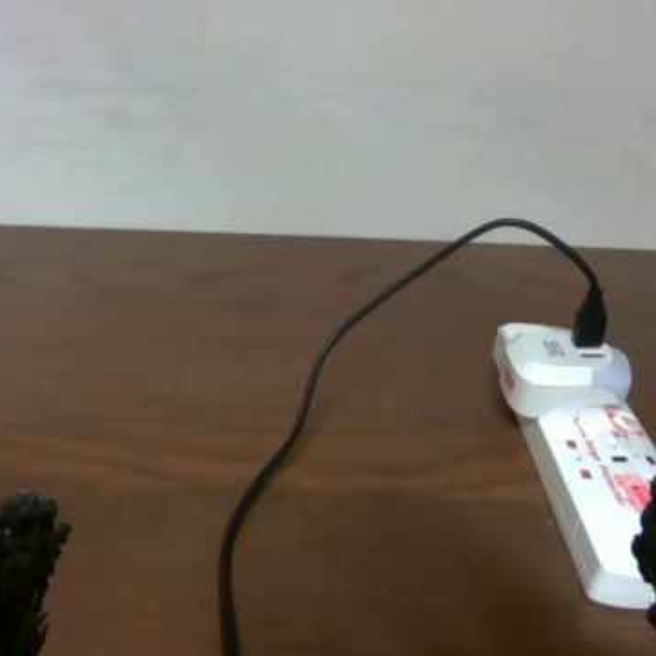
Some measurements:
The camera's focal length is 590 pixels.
If you faced the camera, which of your ears, left or right, would be farther from the white adapter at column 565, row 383?
right
If only the left half of the picture were blacked out, would the black plug be mostly blacked out too?
no
Which of the gripper's sides, right or left, faces the black plug from the wrist camera's view?
right
Which side border of the image, left or right, has less space between it and the white adapter?
right
